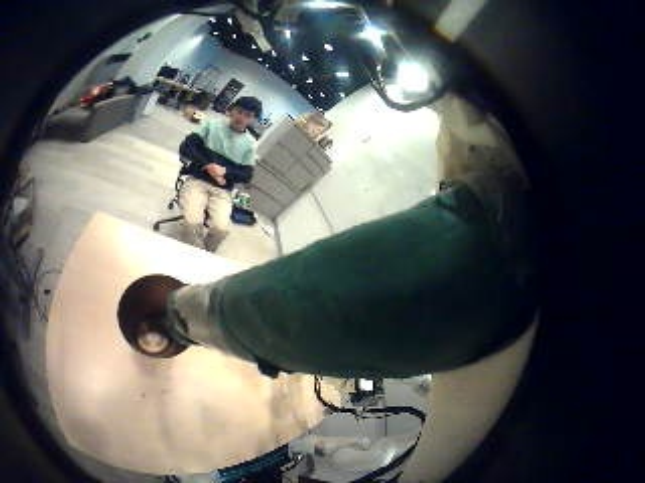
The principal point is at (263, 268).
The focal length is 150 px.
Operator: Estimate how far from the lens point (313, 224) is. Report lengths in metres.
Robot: about 1.80 m
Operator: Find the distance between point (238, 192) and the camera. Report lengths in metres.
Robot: about 1.94 m
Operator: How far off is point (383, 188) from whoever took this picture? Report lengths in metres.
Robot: about 1.15 m
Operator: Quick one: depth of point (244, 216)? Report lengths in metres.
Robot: about 1.99 m
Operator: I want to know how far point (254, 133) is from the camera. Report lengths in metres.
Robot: about 2.11 m
